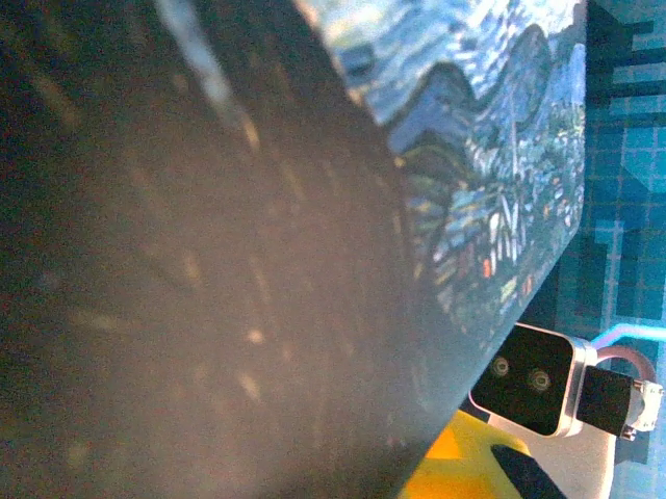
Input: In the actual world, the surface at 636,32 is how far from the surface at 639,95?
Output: 8.6 centimeters.
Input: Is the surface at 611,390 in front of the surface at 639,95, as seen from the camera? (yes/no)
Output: Yes.
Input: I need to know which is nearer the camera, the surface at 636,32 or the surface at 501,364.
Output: The surface at 501,364.
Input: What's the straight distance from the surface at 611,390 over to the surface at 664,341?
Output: 52.6 centimeters.
